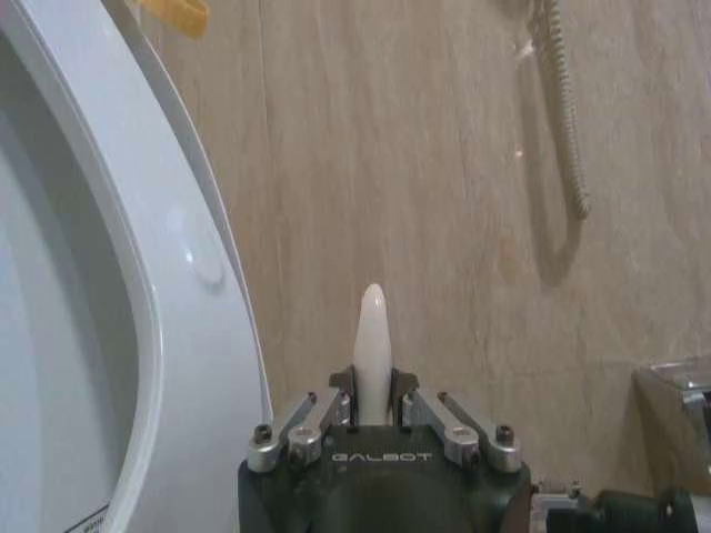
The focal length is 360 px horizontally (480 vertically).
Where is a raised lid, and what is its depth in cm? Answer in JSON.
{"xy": [68, 281], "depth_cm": 18.8}
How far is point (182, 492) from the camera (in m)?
0.179
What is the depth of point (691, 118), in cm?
44.9
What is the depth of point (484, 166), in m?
0.518
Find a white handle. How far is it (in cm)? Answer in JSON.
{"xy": [372, 327], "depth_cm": 20.9}
